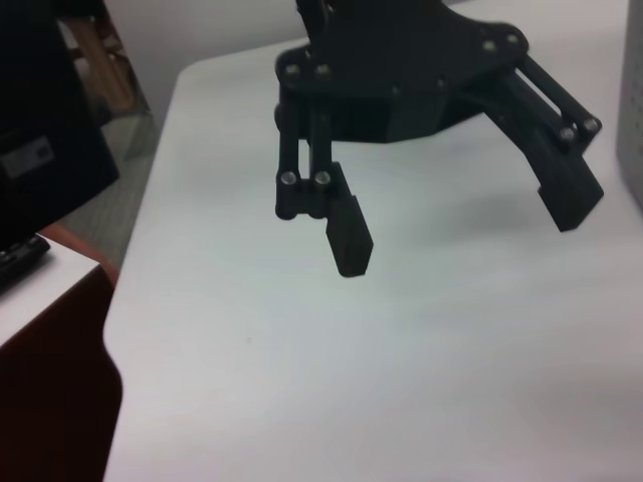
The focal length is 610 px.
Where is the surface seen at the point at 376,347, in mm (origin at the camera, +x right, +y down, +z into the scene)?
(26, 55, 323)

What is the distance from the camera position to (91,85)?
7.652 ft

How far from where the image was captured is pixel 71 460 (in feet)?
2.763

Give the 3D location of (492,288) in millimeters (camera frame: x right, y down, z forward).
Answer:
(91, 24, 336)

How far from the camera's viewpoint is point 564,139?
23.0 cm

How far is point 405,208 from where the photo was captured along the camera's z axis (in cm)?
40.2

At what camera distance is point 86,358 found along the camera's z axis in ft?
2.629

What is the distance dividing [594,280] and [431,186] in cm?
12.8

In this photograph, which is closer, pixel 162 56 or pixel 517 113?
pixel 517 113

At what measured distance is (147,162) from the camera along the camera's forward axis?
6.723ft

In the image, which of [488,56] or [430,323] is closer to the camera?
[488,56]

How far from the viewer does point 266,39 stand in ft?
2.232

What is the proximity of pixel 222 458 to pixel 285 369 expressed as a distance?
0.055m

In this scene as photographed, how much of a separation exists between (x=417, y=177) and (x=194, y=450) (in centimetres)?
23.2

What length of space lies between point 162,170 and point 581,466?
38.4 cm

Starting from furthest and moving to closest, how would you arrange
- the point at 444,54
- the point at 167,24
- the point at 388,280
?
the point at 167,24, the point at 388,280, the point at 444,54

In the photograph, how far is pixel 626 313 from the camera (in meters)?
0.305

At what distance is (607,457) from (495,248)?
5.31 inches

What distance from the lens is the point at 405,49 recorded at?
219 mm

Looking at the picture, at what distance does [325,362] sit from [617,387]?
14.0 centimetres

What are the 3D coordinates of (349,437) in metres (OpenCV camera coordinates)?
(0.010, 0.090, 0.287)

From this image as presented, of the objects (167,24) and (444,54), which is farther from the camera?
(167,24)

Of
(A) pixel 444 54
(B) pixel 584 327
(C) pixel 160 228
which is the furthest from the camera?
(C) pixel 160 228
